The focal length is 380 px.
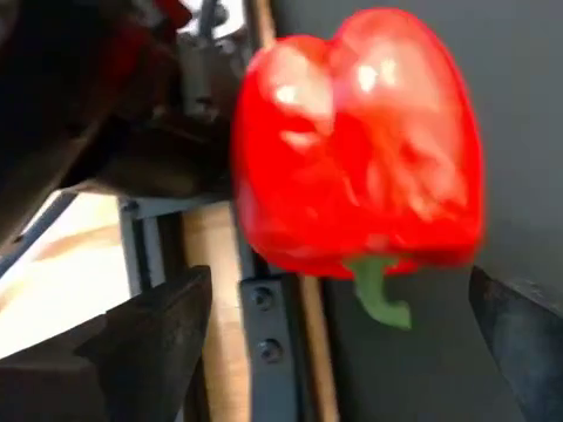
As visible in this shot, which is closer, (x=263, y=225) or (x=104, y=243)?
(x=263, y=225)

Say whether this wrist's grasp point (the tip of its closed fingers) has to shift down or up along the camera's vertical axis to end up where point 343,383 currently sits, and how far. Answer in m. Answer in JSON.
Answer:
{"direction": "down", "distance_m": 0.054}

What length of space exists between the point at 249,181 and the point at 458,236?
0.055m

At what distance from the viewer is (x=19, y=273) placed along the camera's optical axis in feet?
0.714

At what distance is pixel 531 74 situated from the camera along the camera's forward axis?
13.9cm

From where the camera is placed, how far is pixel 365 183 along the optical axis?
0.090 metres

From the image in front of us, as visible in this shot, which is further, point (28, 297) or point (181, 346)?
point (28, 297)

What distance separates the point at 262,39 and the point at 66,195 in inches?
4.70

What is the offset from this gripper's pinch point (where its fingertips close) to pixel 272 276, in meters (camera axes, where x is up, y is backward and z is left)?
(-0.006, -0.042, 0.021)

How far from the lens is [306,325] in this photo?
0.154m

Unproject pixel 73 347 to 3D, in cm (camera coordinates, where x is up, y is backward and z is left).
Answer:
(-2.2, -6.3, 3.4)

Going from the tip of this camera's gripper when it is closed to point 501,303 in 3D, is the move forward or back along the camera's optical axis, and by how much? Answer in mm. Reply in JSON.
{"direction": "back", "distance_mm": 22}

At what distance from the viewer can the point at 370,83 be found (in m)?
0.090

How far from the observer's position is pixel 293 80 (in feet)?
0.324

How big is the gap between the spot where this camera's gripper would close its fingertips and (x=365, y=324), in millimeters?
60

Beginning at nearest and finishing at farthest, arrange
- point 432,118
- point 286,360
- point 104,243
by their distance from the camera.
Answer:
1. point 432,118
2. point 286,360
3. point 104,243

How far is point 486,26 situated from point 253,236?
0.125 meters

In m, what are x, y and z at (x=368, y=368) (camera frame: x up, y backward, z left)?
(-0.067, -0.158, -0.037)

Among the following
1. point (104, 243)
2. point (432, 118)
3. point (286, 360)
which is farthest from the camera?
point (104, 243)

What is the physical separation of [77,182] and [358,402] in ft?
0.446

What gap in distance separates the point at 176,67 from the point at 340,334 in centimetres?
12.1

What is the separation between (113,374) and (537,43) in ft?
0.567

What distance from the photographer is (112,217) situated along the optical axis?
0.199 m

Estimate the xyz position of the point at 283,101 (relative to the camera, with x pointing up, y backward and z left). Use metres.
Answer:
(0.028, -0.098, -0.001)

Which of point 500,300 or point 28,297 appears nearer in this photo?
point 500,300

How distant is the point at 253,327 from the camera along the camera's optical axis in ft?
0.481

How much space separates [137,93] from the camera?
3.83 inches
